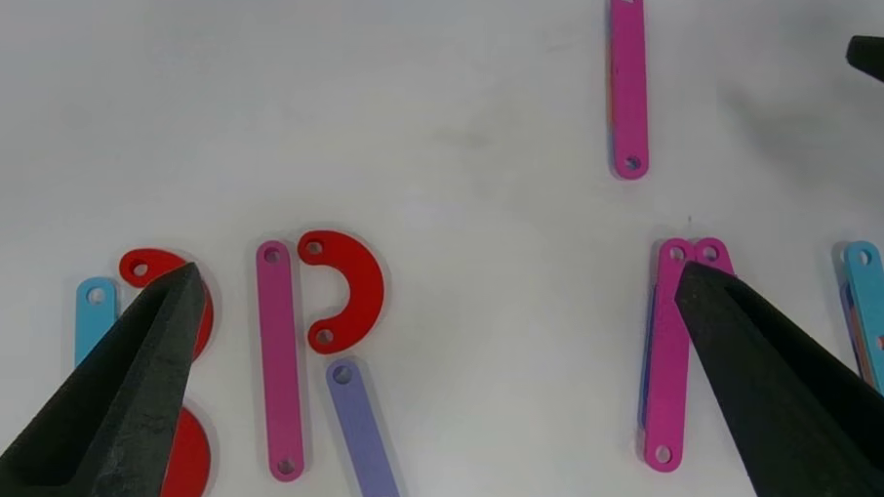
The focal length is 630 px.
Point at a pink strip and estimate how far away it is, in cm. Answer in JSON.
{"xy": [280, 363], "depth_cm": 33.6}
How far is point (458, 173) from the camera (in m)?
0.373
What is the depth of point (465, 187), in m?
0.371
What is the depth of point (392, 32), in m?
0.393
